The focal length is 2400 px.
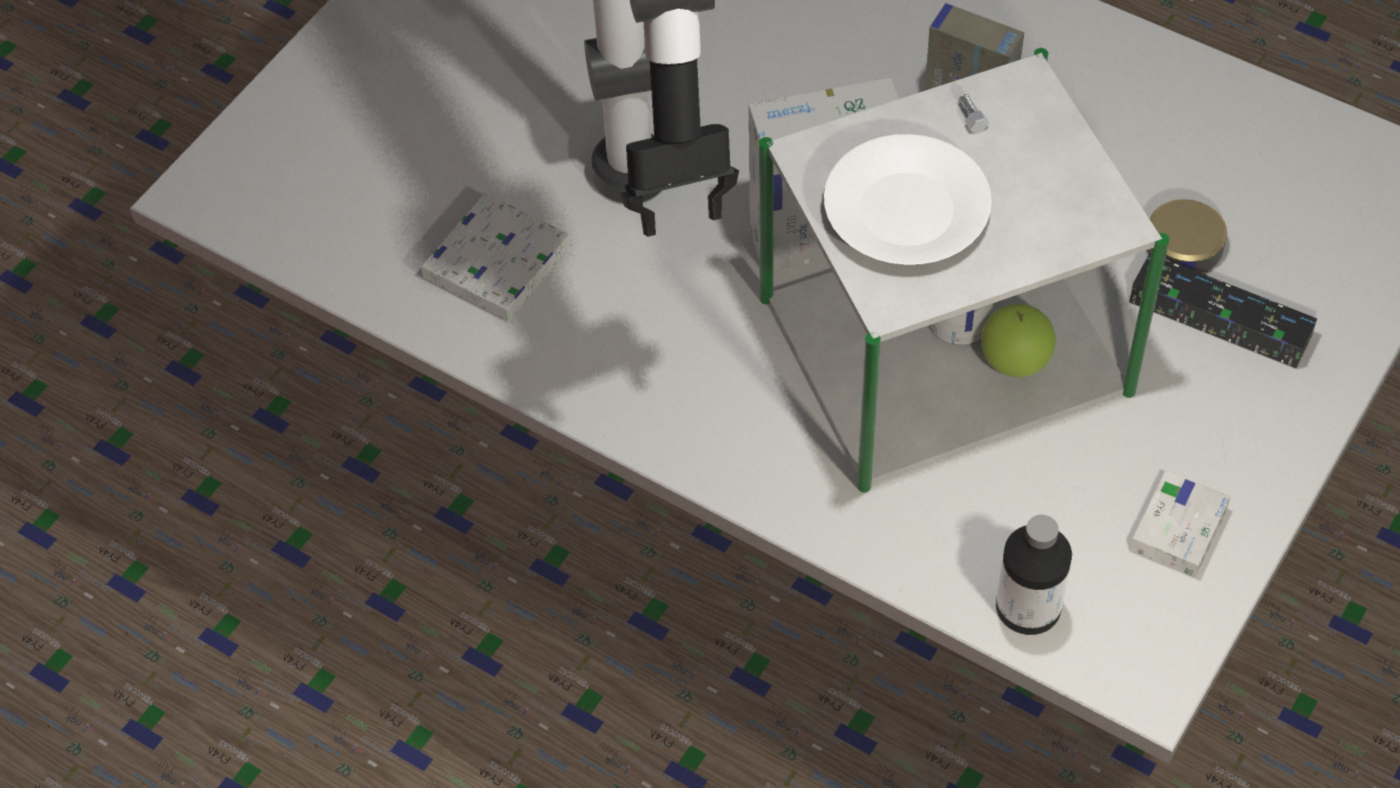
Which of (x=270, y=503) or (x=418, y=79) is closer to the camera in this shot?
(x=418, y=79)

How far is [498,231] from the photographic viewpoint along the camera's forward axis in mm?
2630

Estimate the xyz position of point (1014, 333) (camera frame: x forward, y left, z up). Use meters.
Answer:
(2.465, -0.323, 0.062)

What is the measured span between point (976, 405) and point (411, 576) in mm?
1014

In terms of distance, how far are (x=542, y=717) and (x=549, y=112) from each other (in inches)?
32.14

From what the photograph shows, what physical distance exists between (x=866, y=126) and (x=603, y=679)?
3.337 ft

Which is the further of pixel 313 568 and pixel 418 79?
pixel 313 568

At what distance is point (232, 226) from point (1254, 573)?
1167 millimetres

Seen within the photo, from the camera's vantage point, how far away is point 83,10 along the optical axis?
12.532 feet

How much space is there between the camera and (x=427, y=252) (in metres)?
2.64

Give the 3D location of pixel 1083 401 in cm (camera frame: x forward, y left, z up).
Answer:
(249.8, -39.9, -0.8)

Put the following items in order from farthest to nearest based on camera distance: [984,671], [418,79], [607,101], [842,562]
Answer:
[984,671] → [418,79] → [607,101] → [842,562]

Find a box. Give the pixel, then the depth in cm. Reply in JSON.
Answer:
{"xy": [1179, 523], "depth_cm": 239.5}

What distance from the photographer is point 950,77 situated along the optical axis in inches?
104.04

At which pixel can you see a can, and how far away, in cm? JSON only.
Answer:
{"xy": [1191, 233], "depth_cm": 258.7}

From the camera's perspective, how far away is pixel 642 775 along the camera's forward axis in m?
3.05

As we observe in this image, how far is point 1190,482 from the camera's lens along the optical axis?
2.42 m

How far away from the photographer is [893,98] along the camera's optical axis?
2.47 meters

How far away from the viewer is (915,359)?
99.75 inches
